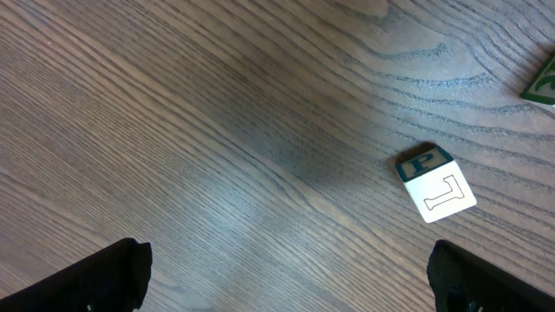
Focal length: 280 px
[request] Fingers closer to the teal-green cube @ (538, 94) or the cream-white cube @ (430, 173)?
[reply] The cream-white cube.
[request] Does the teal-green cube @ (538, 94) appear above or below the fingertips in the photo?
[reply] Above.
